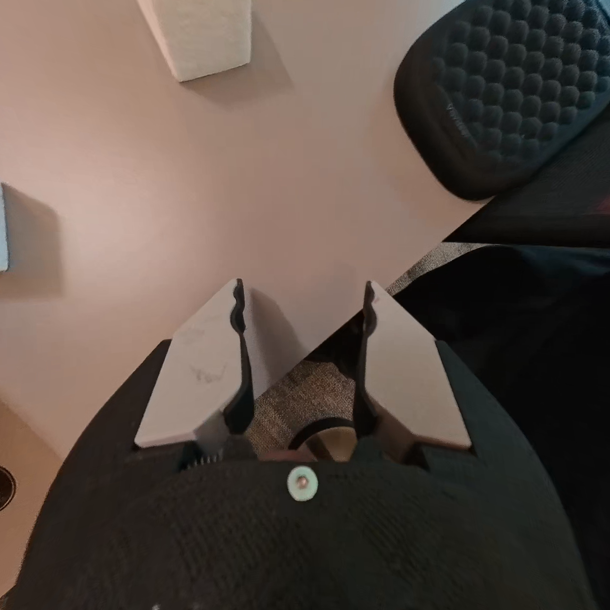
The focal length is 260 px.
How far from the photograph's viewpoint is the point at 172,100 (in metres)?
0.158

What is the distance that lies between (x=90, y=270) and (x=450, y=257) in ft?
1.943

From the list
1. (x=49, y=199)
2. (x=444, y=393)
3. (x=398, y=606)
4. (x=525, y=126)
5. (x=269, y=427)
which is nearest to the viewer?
(x=398, y=606)

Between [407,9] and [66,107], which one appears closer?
[66,107]

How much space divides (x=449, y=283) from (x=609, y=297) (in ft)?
0.384

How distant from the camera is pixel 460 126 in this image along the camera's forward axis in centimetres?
17.4

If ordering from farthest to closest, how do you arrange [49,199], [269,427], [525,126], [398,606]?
[269,427] > [525,126] > [49,199] > [398,606]

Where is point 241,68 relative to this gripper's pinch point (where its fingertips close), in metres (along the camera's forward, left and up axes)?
(0.013, 0.041, 0.138)

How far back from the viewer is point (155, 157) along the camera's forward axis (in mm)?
156

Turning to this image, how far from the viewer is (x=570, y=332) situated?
0.189 metres

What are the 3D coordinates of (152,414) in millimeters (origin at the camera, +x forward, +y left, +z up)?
(66, 40, -28)

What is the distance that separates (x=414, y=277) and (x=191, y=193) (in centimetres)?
40.8

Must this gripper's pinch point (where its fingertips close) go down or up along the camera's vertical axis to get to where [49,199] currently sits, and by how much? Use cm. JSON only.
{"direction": "up", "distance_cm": 4.5}

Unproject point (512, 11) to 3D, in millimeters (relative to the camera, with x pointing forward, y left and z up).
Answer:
(179, -145, 206)

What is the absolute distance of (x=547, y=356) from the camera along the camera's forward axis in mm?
189

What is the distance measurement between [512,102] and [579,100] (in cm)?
6.0

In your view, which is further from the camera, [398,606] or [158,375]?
[158,375]

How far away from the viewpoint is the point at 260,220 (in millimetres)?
169

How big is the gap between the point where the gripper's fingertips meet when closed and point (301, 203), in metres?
0.058

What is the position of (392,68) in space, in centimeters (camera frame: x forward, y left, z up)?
(18.4, -6.3, 17.0)

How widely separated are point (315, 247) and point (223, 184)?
0.234ft

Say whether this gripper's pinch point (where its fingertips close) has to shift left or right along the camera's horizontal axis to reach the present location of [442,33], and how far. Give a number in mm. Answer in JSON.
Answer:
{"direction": "right", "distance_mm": 93}

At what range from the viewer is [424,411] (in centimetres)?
6.7

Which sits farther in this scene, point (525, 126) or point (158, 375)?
point (525, 126)

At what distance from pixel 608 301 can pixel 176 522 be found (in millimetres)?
285

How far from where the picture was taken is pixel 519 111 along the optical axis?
0.599ft

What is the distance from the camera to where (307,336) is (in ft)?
0.578
